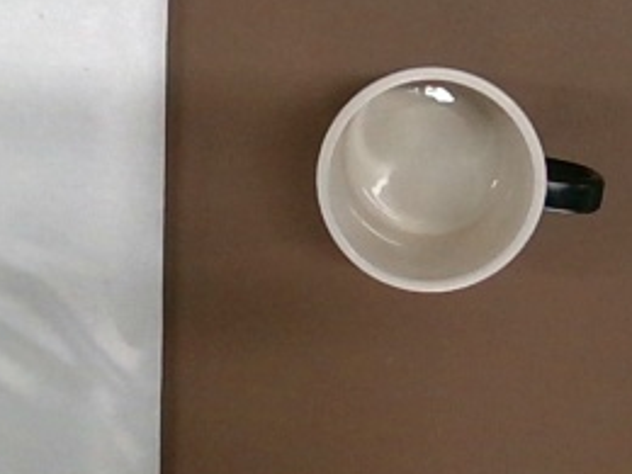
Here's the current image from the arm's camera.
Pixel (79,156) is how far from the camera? 485 mm
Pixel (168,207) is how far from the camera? 487 mm
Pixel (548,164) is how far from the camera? 412 mm
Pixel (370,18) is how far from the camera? 456 mm
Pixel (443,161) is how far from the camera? 466 mm
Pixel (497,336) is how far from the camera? 484 mm
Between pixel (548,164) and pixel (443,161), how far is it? 67 mm
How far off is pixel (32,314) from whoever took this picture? 505 mm
